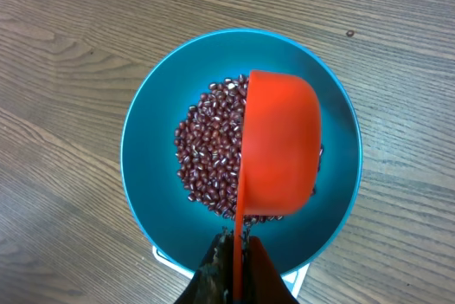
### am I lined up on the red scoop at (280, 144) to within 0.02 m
No

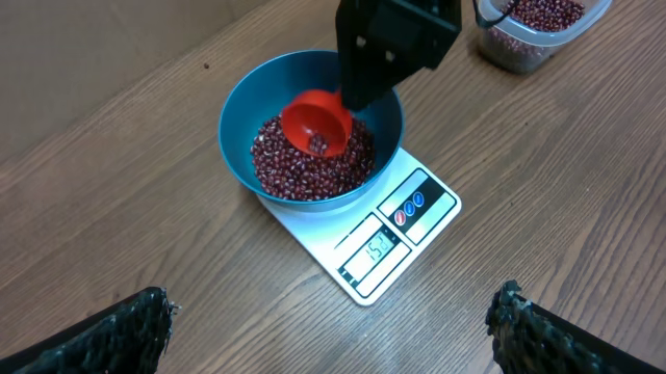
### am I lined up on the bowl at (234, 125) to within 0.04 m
No

